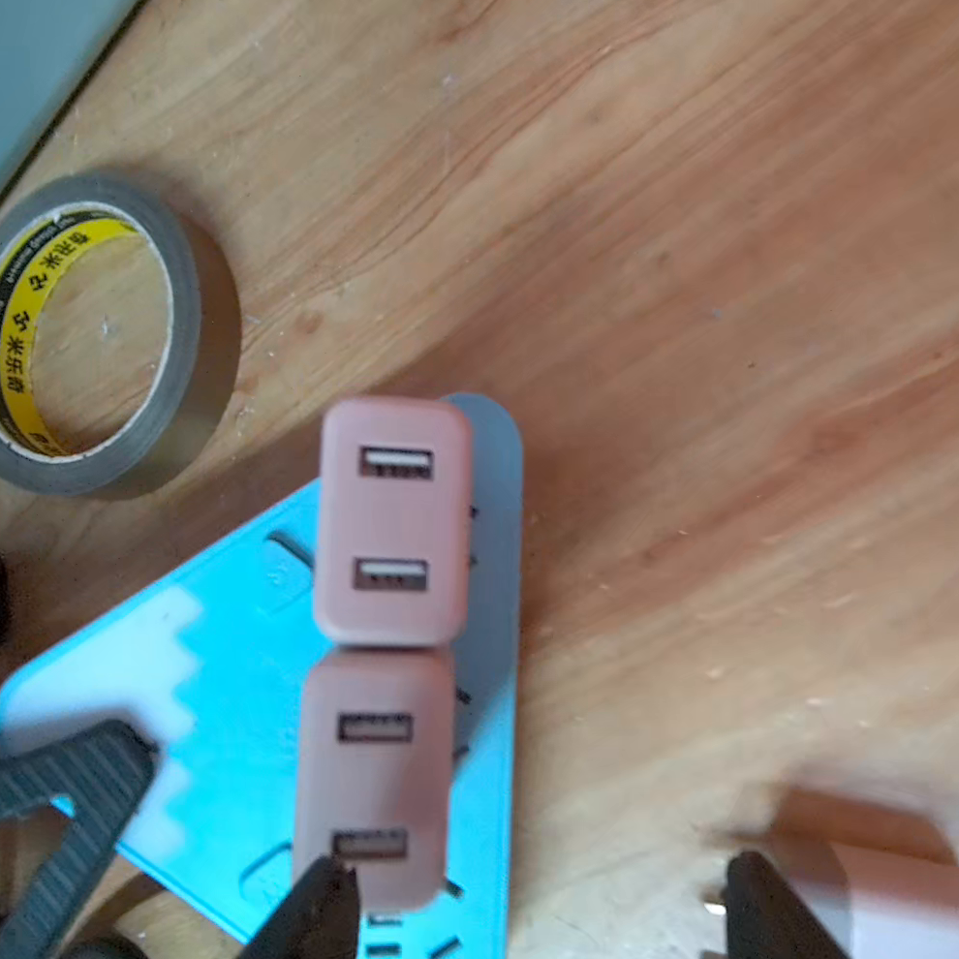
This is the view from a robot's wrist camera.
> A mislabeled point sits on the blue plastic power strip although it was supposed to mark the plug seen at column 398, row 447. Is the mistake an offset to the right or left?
left
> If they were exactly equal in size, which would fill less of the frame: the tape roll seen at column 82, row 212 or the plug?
the tape roll
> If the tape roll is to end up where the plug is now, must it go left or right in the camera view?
right
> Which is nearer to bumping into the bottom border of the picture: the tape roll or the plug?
the plug
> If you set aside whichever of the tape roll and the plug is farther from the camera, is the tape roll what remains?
no
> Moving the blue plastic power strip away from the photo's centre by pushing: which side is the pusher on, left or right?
right
